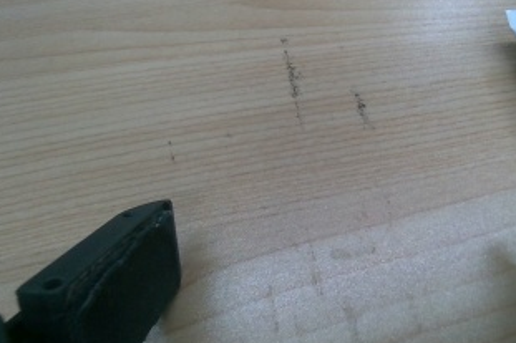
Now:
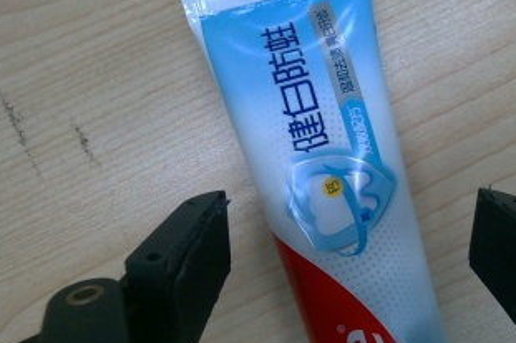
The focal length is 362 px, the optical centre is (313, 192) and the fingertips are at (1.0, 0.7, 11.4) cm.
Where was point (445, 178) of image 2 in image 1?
out of view
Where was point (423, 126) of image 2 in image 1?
out of view
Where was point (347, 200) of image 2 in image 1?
out of view
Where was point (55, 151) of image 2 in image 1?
[327, 108]
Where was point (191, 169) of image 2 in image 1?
[482, 152]
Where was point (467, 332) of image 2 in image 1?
out of view
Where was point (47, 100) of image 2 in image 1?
[332, 68]
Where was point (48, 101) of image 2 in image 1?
[333, 69]
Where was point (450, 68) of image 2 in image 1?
out of view
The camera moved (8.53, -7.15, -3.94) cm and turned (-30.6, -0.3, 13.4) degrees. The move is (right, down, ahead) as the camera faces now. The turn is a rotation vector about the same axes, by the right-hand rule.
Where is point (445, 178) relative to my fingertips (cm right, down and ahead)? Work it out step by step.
Same point in image 1: out of view, so can't triangulate
Depth ≈ 12.2 cm
Right of the camera = (x - centre x) * depth / focal length = (445 - 313) * 12.2 / 362 = 4.4 cm
Down from the camera = (y - centre y) * depth / focal length = (178 - 192) * 12.2 / 362 = -0.5 cm
From the fingertips = (right, down, depth) - fingertips = (4.4, -0.5, 12.2) - (1.0, 0.7, 11.4) = (3.4, -1.2, 0.8) cm
Between the fingers? maybe
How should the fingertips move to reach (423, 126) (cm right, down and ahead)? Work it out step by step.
Same point in image 1: out of view, so can't triangulate
Depth ≈ 12.1 cm
Right of the camera = (x - centre x) * depth / focal length = (423 - 313) * 12.1 / 362 = 3.7 cm
Down from the camera = (y - centre y) * depth / focal length = (126 - 192) * 12.1 / 362 = -2.2 cm
From the fingertips = (right, down, depth) - fingertips = (3.7, -2.2, 12.1) - (1.0, 0.7, 11.4) = (2.7, -2.9, 0.7) cm
Between the fingers? no
